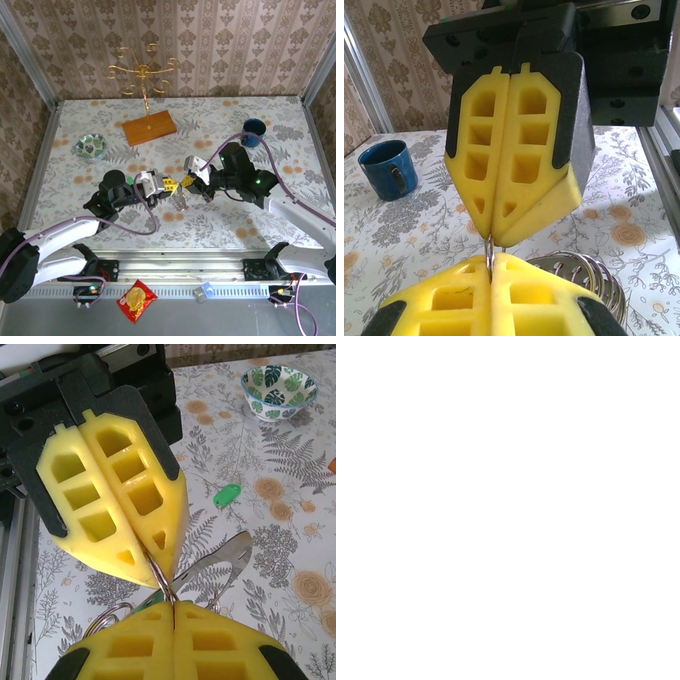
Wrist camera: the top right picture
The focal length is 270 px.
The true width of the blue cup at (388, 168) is 8.4 cm.
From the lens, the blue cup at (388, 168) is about 46.4 cm away.
